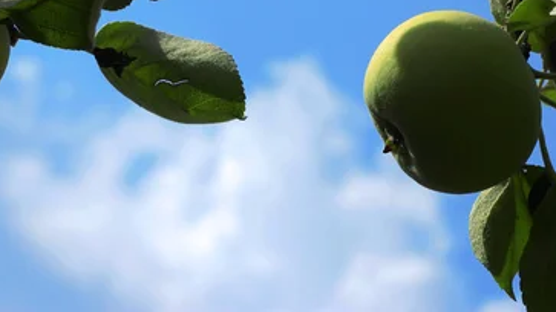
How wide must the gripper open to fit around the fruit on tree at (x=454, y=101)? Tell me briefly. Best guess: 7.0 cm.
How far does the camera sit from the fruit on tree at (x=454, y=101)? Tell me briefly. Approximately 51.9 cm.
